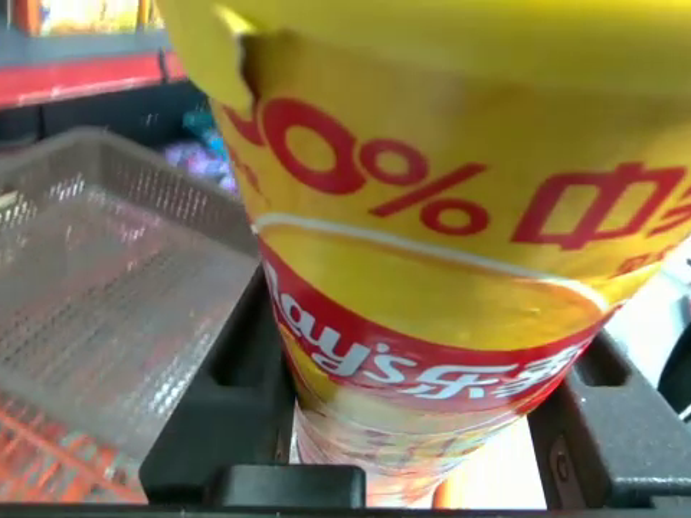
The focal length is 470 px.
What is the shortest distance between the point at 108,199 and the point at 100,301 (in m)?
0.18

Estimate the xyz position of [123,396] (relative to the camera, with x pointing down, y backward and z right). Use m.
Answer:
(0.137, -0.484, -0.221)

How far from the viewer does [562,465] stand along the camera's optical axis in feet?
0.27

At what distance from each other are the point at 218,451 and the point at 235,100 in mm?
53

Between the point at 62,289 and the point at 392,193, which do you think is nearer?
the point at 392,193

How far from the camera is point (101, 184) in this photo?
67.4cm

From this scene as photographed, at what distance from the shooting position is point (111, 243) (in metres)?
0.62

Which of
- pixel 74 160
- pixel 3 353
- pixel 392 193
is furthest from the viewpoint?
pixel 74 160

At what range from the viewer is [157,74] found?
2.469ft

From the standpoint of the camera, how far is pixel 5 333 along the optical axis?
493 mm

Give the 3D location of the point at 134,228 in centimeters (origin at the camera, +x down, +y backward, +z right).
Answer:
(-4.2, -65.1, -28.2)

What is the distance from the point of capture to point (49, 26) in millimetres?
659

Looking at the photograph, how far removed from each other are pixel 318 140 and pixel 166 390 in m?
0.52

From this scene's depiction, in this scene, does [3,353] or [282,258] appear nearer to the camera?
[282,258]

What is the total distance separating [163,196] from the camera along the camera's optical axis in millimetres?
666

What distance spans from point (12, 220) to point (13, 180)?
0.05 meters

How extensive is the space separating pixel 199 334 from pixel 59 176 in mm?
275

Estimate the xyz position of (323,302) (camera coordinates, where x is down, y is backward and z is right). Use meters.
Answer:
(0.006, -0.063, -0.003)

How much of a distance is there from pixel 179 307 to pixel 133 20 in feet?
1.55

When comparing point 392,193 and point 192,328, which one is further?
point 192,328

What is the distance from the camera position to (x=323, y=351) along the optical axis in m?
0.07

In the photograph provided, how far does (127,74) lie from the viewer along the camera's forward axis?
0.72 m

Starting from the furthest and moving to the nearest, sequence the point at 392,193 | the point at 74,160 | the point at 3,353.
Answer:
the point at 74,160
the point at 3,353
the point at 392,193
